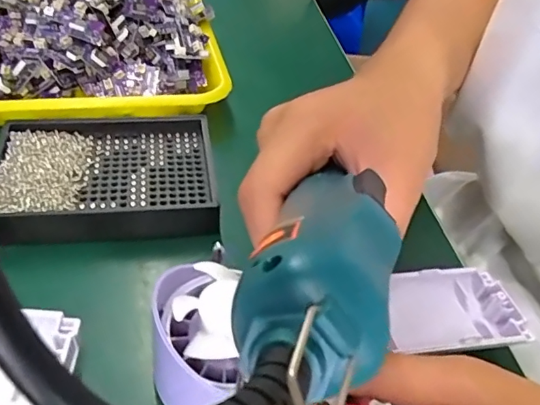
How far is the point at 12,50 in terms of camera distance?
0.368 m

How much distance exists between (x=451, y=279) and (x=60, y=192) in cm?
22.3

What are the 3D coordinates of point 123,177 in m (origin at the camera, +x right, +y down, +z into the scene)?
(-0.093, -0.016, 0.306)

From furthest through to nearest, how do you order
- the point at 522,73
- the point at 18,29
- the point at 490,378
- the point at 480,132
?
1. the point at 18,29
2. the point at 480,132
3. the point at 522,73
4. the point at 490,378

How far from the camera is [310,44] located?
1.851 feet

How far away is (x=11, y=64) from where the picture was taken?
369 millimetres

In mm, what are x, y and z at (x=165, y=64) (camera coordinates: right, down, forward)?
(-86, -113, 389)

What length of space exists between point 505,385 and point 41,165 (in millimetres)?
263

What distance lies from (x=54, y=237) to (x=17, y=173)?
0.161 feet

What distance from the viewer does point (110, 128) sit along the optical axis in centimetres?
33.2

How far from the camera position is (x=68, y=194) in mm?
287

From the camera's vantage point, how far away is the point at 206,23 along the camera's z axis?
43.3 cm

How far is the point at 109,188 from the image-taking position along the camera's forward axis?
298 millimetres

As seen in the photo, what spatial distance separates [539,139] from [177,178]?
22.0 cm

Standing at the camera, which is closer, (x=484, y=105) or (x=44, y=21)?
(x=484, y=105)

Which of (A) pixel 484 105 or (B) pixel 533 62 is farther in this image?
(A) pixel 484 105

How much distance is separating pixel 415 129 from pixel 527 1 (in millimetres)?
112

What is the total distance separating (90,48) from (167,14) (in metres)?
0.081

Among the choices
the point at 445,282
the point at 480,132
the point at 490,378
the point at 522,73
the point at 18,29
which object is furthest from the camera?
the point at 18,29

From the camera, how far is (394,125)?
24.3 centimetres

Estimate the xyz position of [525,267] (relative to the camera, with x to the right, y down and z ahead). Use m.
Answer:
(0.181, 0.044, 0.383)

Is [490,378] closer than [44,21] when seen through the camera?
Yes

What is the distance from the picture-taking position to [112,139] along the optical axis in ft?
1.076
